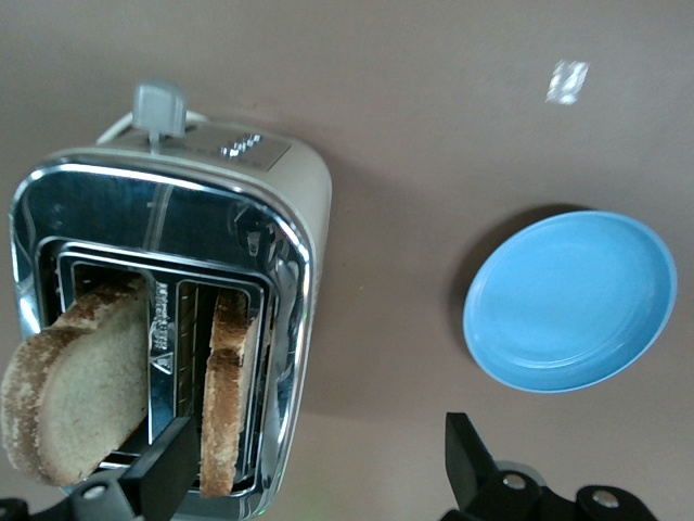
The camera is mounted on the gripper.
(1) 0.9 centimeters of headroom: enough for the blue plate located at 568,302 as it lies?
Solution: no
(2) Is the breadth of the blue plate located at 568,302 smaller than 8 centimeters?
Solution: no
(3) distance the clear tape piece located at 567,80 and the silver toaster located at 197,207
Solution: 31.2 centimeters
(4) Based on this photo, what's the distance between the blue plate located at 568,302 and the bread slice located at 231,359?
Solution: 34.7 centimeters
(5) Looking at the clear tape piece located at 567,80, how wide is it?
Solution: 2.5 centimeters
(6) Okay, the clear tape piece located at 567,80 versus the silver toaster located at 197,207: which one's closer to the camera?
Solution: the silver toaster
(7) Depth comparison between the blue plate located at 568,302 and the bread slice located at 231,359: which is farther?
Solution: the blue plate
